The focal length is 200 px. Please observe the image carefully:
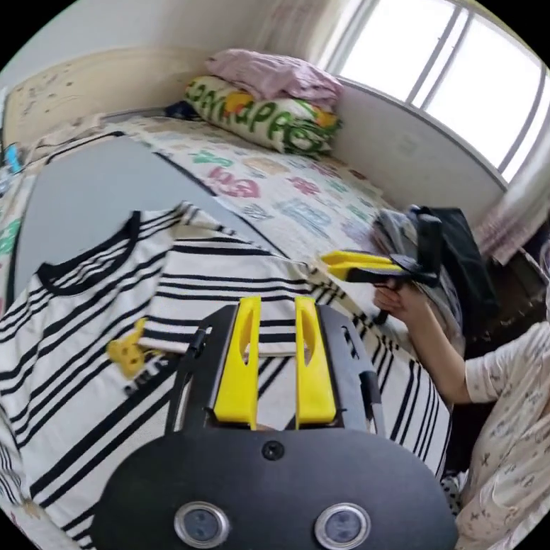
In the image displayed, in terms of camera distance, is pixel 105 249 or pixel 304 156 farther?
pixel 304 156

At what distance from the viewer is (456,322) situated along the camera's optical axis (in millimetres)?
433

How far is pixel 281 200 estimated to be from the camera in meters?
0.636

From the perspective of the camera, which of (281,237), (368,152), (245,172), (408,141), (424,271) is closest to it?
(424,271)

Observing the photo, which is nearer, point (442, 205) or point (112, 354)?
point (112, 354)

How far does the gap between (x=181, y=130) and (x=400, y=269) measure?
1414mm

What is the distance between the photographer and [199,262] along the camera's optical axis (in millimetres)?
347

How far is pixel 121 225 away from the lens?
35.5cm

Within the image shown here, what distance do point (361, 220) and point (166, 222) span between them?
0.722 meters

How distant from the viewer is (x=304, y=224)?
575 millimetres

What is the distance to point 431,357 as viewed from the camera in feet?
1.114

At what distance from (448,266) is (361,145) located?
125.6 cm

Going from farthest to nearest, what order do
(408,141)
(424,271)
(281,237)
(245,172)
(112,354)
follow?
(408,141), (245,172), (281,237), (424,271), (112,354)

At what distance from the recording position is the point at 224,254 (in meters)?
0.372

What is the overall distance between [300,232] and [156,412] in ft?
1.643

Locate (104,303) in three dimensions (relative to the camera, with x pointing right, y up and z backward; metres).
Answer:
(-0.272, -0.039, -0.245)

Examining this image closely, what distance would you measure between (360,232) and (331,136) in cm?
110.5

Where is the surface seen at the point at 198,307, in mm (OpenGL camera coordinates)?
(-120, -48, -292)

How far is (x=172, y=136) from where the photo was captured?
2.921 ft

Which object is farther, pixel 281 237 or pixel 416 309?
pixel 281 237

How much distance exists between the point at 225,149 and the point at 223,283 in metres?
0.881

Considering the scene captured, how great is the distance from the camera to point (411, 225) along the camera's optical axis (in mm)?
579

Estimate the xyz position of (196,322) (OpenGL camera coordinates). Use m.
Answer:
(-0.117, -0.068, -0.276)
